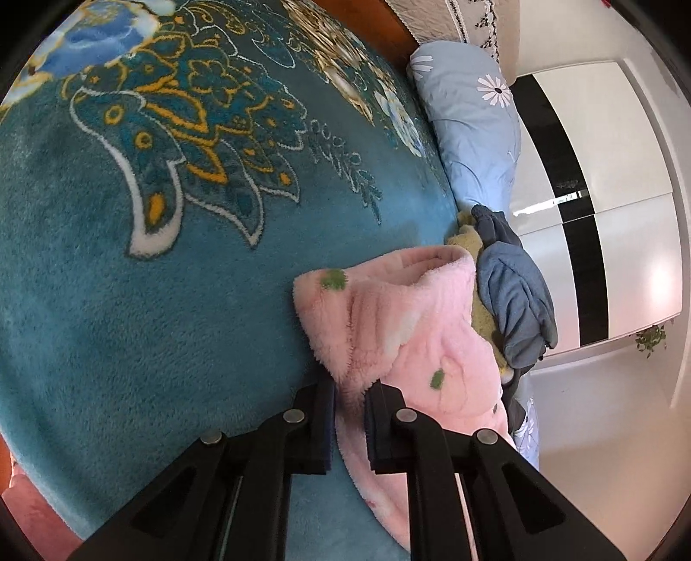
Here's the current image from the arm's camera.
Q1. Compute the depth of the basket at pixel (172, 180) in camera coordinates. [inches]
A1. no basket visible

Q2. Compute the depth of the surface at (274, 202) in camera coordinates. [inches]
A2. 4.5

Q3. What's the depth to the surface at (466, 364)? [inches]
A3. 5.4

